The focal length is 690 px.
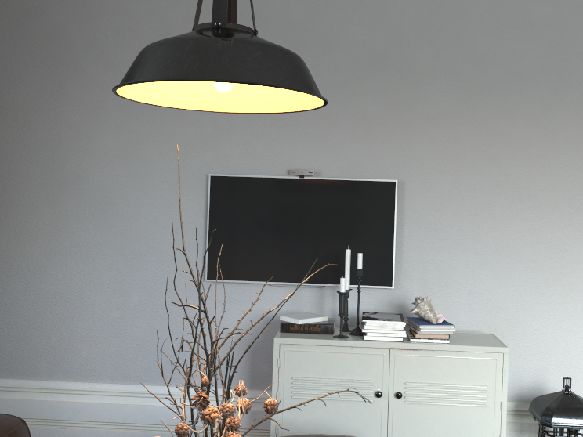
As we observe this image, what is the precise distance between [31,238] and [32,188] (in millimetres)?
289

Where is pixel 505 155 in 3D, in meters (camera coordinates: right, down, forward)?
(1.20, -0.35, 3.83)

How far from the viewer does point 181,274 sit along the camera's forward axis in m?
4.02

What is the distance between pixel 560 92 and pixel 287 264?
5.92ft

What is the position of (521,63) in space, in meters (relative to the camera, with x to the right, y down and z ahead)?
(1.29, -0.87, 3.82)

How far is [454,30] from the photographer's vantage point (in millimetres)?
3847

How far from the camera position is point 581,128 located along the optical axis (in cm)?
379

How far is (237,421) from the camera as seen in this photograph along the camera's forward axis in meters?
1.53

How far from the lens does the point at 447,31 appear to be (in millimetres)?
3849

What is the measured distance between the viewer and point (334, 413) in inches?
135

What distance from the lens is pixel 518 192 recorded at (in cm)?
383

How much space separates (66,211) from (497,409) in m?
2.59

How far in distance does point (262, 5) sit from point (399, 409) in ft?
7.61

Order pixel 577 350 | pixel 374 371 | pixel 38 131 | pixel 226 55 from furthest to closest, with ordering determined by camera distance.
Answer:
pixel 38 131
pixel 577 350
pixel 374 371
pixel 226 55

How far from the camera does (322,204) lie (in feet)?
12.8

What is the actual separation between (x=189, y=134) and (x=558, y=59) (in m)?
2.12

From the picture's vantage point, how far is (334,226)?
3.89 m

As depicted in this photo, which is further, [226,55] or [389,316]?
[389,316]

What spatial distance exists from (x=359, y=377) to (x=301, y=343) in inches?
12.9

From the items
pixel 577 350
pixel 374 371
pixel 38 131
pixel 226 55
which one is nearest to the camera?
pixel 226 55

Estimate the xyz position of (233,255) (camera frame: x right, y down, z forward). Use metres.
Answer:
(-0.32, 0.21, 3.95)

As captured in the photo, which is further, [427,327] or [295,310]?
[295,310]

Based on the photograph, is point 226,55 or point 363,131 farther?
point 363,131
